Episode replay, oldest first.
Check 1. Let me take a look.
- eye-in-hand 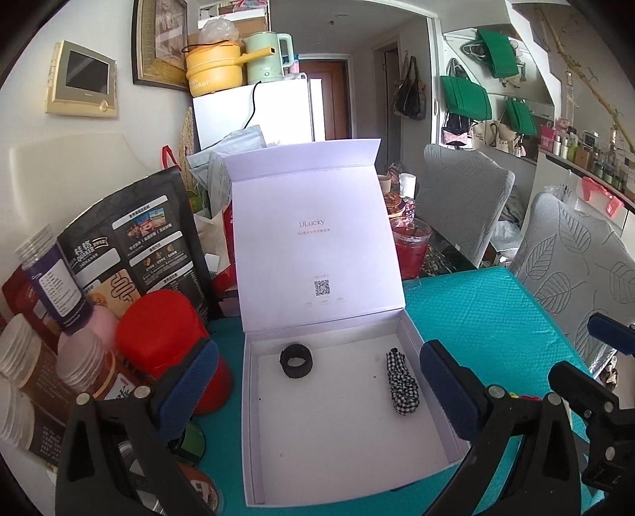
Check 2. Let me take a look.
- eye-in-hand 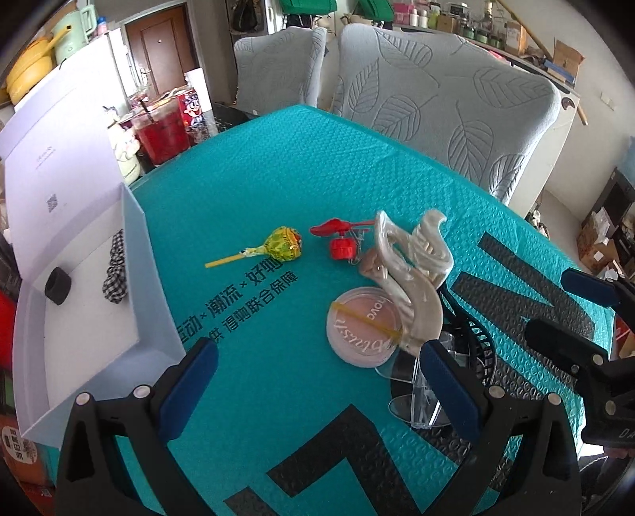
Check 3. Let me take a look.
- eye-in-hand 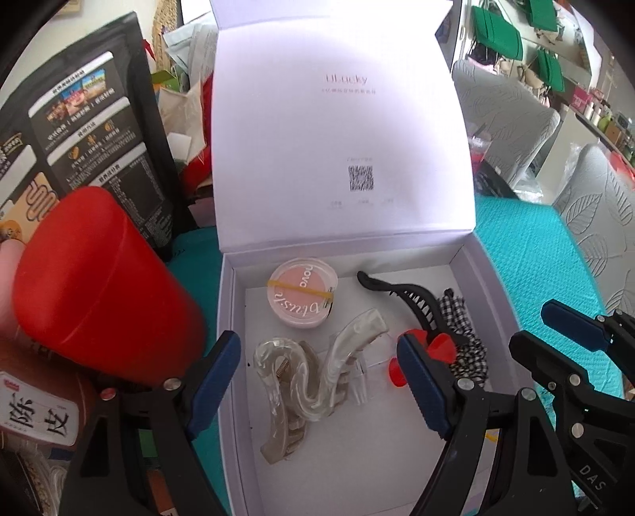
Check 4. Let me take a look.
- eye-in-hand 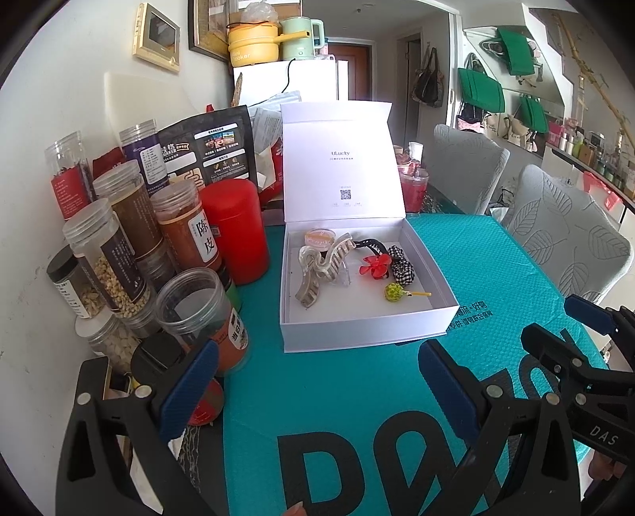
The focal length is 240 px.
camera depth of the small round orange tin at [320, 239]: 409 millimetres
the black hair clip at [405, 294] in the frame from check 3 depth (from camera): 189 millimetres
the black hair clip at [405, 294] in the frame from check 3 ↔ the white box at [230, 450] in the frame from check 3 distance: 171 millimetres
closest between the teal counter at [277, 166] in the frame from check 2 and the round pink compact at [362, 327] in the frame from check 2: the round pink compact
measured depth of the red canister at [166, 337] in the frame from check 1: 196 millimetres
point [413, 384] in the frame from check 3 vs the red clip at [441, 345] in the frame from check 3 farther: the red clip at [441, 345] in the frame from check 3
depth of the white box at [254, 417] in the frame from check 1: 244 millimetres
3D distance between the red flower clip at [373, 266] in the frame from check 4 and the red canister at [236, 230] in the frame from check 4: 210 millimetres
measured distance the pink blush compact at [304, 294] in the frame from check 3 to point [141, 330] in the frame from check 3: 115 millimetres
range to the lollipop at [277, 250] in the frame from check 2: 176 millimetres
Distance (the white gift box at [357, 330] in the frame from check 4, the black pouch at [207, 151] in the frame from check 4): 375 millimetres
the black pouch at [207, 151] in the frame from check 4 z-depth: 360 millimetres
